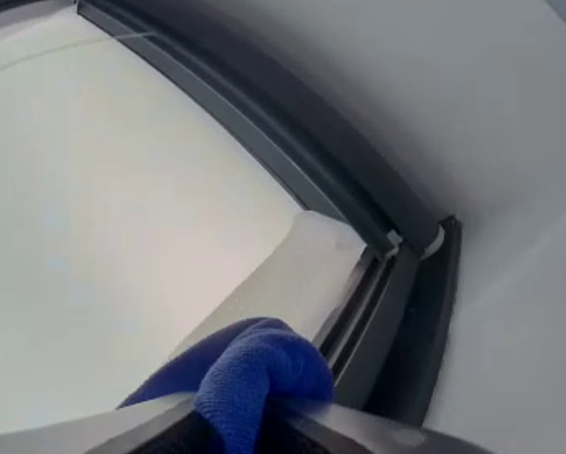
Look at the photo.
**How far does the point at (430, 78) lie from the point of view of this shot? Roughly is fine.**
0.27 m.

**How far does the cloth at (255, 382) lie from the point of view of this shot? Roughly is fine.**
0.08 m.

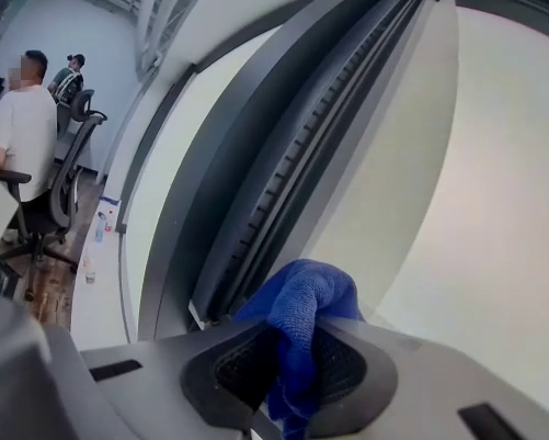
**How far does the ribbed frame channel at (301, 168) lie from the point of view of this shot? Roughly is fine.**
0.13 m.

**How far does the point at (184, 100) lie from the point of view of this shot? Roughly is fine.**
1.10 m.

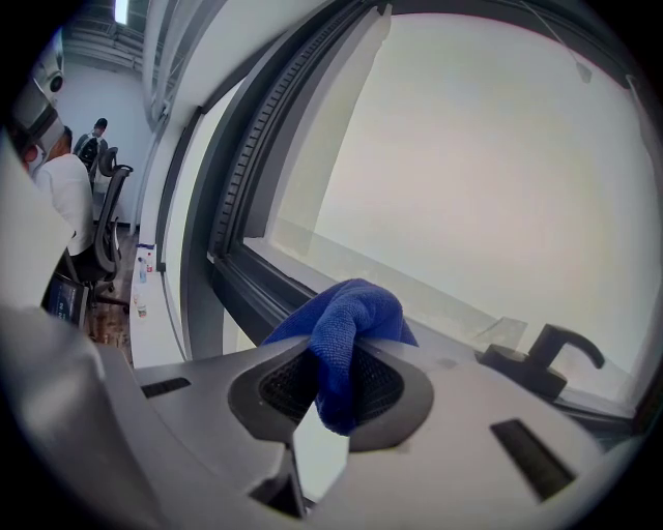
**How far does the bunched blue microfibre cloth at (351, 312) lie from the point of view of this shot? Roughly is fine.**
0.09 m.

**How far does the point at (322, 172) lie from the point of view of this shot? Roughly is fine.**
0.21 m.

